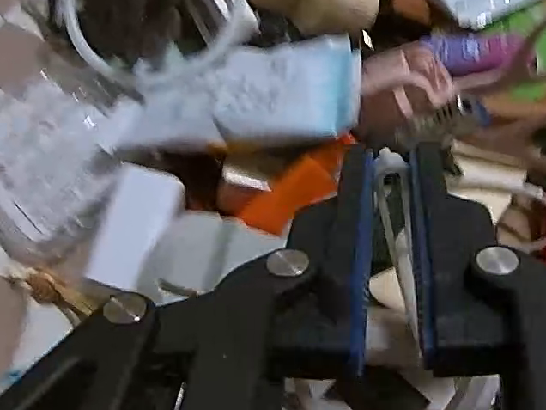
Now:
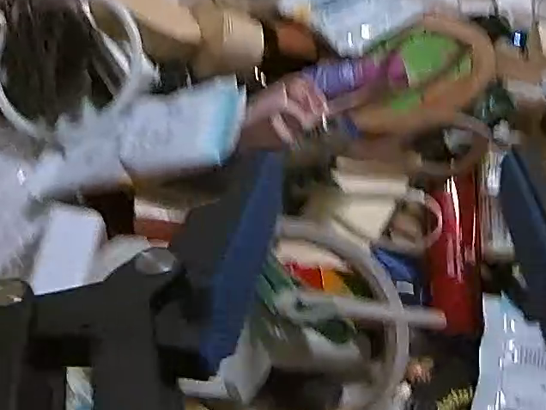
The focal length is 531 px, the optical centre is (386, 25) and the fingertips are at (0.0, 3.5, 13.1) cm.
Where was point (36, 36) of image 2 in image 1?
out of view
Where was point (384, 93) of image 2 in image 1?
[516, 79]
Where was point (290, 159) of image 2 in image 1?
[412, 138]
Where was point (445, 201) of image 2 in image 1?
out of view
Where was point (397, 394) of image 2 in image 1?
[481, 402]
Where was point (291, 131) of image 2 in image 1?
[414, 107]
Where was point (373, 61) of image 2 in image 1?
[498, 40]
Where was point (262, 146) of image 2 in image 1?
[382, 121]
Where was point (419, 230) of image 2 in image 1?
[526, 228]
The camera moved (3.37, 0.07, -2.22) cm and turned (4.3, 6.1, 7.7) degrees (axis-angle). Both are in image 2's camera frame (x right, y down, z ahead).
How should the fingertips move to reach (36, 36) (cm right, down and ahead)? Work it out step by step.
Same point in image 1: out of view, so can't triangulate
Depth by eye ≈ 20.4 cm
Right of the camera ≈ -16.0 cm
Down from the camera ≈ 0.5 cm
From the fingertips = (right, down, depth) - fingertips = (-16.0, 0.5, 20.4) - (0.0, 3.5, 13.1) = (-16.0, -3.0, 7.3) cm
If I closed now, would that point be between the fingertips? no
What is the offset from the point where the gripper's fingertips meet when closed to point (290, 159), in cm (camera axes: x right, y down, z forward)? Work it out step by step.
Same point in image 1: (412, 138)
Lens distortion: small
Corrected for the turn = (412, 138) rotated by (-4.3, -6.1, -7.7) degrees = (373, 179)
Parallax in x = 373 - 290 = 83 px
Pixels from centre = 373 - 386 = -13 px
Depth = (focal length × move right - pixels from centre × move ahead) / parallax = (531 × 3.37 - (-13) × (-2.22)) / 83 = (1789.47 - 28.86) / 83 = 1760.61 / 83 = 21.2 cm
Right of the camera ≈ -4.0 cm
Down from the camera ≈ 5.5 cm
From the fingertips = (right, down, depth) - fingertips = (-4.0, 5.5, 21.2) - (0.0, 3.5, 13.1) = (-4.0, 2.0, 8.1) cm
If I closed now, would that point be between the fingertips? no
